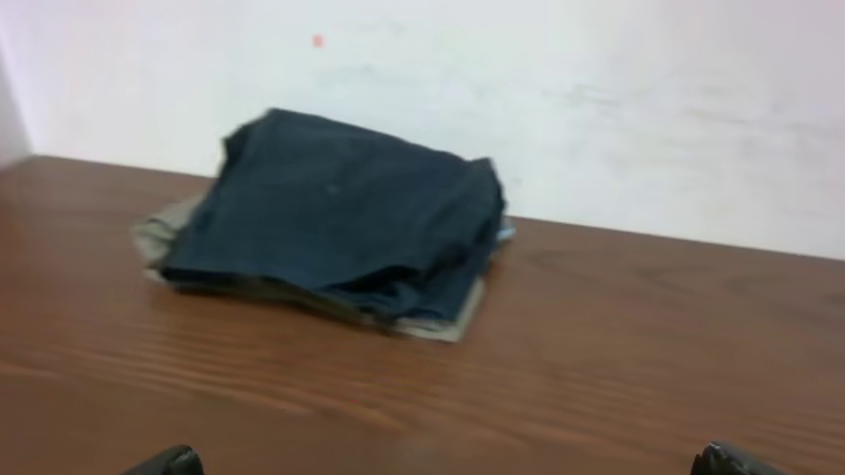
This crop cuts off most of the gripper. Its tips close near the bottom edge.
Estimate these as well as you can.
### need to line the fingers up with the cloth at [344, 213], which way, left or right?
Relative to my fingers, the cloth at [344, 213] is on my left.

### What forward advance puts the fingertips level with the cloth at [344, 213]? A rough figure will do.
In the pointing direction, the distance still to close between the jaws and the cloth at [344, 213] is 13 inches.

